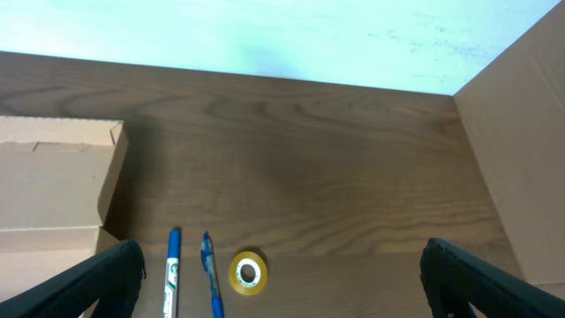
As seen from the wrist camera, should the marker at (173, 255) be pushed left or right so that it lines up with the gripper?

right

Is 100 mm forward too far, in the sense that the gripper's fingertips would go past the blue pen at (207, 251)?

no

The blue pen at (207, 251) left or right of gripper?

left

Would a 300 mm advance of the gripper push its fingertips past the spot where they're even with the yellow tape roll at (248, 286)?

yes

